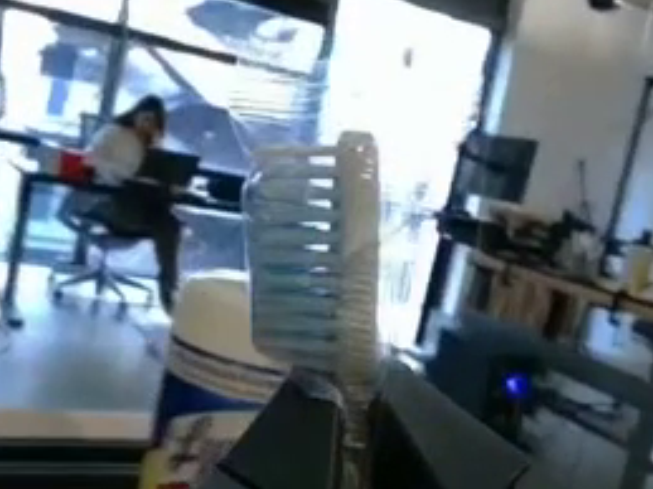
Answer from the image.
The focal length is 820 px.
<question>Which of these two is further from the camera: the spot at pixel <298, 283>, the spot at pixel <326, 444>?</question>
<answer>The spot at pixel <298, 283></answer>
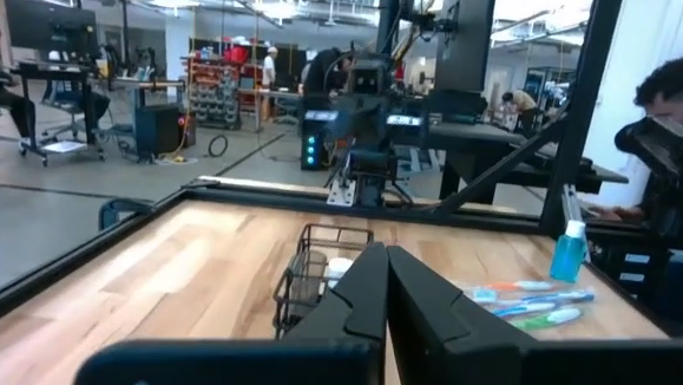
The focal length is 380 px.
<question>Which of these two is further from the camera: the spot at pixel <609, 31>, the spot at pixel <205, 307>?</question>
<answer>The spot at pixel <609, 31></answer>
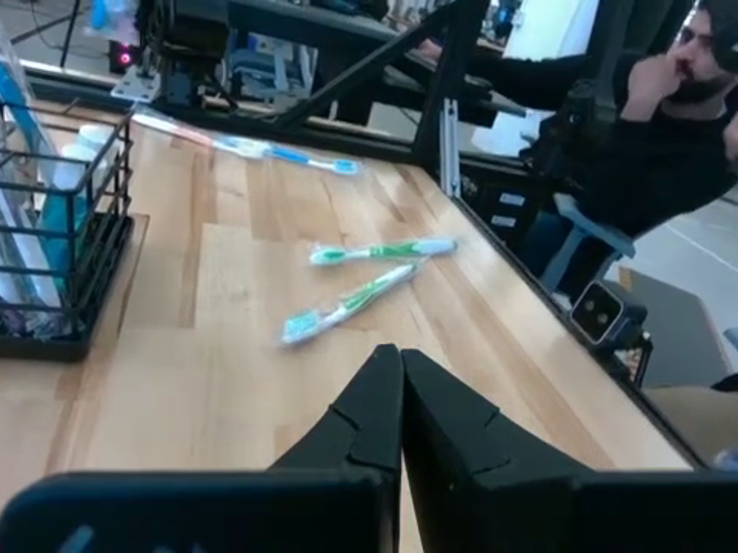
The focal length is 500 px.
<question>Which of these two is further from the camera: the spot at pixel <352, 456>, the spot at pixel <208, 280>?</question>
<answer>The spot at pixel <208, 280></answer>
